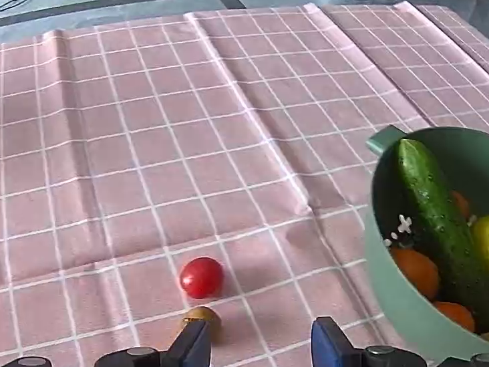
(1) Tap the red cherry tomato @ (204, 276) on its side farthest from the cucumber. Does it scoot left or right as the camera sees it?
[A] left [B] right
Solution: B
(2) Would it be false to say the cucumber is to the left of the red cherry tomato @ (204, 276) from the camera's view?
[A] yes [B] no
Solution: A
